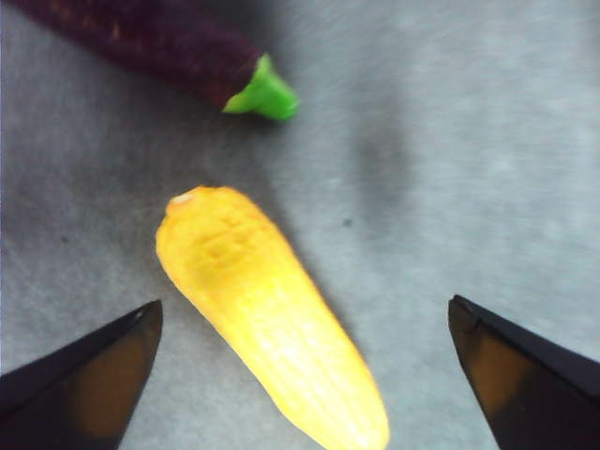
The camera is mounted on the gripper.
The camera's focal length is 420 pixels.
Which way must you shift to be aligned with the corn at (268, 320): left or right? Left for the corn at (268, 320).
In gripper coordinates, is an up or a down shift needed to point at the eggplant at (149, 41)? Go up.
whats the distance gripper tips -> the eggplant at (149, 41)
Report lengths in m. 0.111 m away.
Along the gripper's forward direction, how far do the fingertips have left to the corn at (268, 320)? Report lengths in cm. I'd say 1.7 cm.
